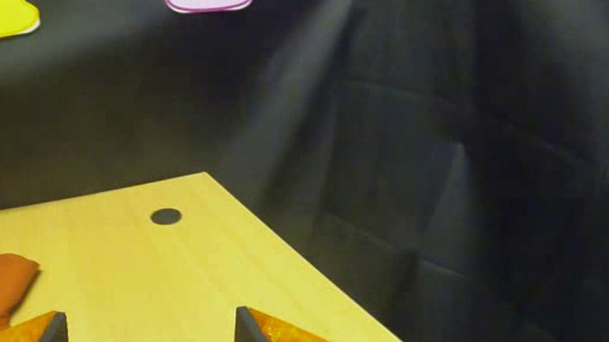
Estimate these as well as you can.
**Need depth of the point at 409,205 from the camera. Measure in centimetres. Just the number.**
80.7

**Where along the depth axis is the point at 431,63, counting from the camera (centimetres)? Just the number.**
70.0

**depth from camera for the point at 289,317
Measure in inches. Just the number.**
16.8

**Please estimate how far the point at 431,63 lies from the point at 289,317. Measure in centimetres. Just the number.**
57.8

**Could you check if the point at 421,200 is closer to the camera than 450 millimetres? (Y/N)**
N

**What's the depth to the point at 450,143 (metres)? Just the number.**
0.719

